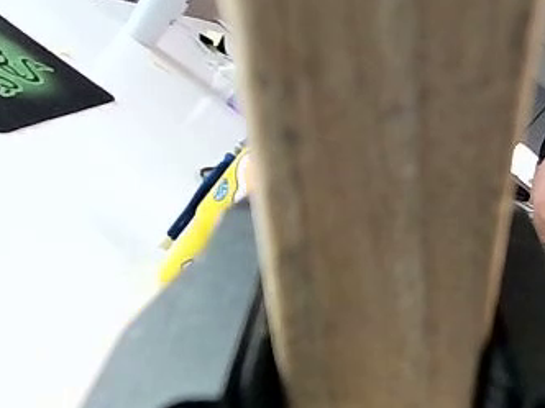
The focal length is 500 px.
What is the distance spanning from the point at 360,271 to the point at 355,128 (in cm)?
1.8

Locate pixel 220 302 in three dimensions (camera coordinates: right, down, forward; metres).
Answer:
(-0.006, 0.013, 0.067)

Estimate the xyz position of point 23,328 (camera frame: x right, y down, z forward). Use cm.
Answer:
(-17.0, 8.6, 39.2)

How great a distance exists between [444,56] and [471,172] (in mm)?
12

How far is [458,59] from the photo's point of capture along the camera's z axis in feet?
0.141

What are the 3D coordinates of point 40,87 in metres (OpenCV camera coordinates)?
(-0.297, -0.154, 0.707)

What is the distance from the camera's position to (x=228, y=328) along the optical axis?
64 millimetres

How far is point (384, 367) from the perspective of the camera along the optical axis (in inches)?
2.47

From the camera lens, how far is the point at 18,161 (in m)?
0.553

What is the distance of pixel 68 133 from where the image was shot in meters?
0.654

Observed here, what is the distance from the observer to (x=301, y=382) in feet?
0.216

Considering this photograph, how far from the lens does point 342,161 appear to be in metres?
0.051

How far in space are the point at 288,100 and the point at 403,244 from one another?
20 millimetres

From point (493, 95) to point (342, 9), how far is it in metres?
0.016

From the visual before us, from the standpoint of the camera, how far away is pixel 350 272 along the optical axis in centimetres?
5.7

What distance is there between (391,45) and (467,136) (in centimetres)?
1.2

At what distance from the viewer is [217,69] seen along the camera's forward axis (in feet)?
4.677

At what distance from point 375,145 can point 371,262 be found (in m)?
0.015
